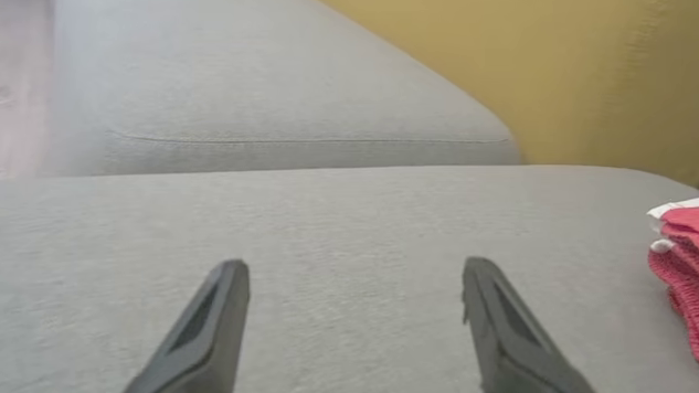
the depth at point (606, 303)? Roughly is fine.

Approximately 31cm

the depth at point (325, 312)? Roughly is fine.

Approximately 25cm

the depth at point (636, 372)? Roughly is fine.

Approximately 26cm

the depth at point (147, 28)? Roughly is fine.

Approximately 75cm

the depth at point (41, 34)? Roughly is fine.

Approximately 179cm

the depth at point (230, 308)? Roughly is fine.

Approximately 9cm

